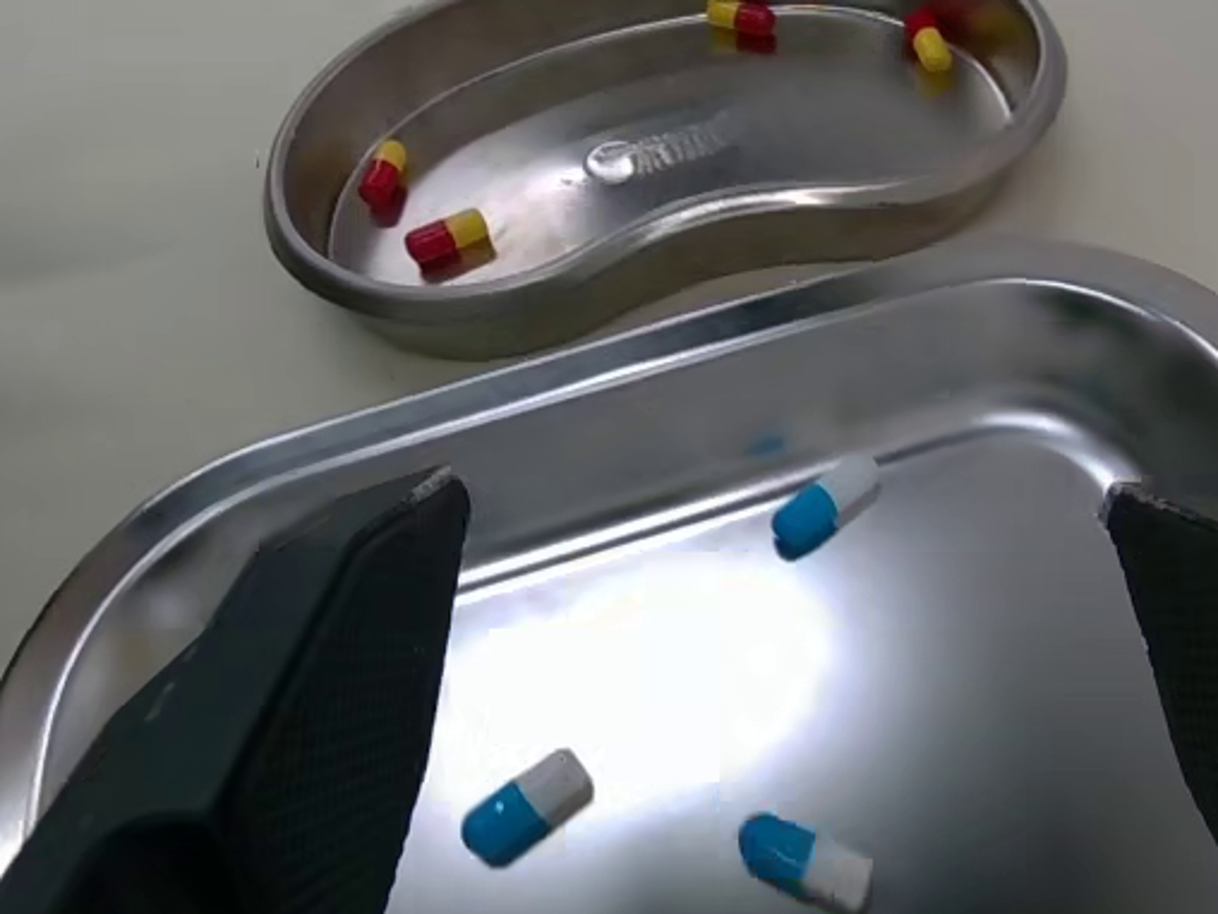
* **the blue-white capsule @ [531, 807] measured length (millimeters):** 21
* **the tray @ [641, 154] or the blue-white capsule @ [531, 807] farther away:** tray
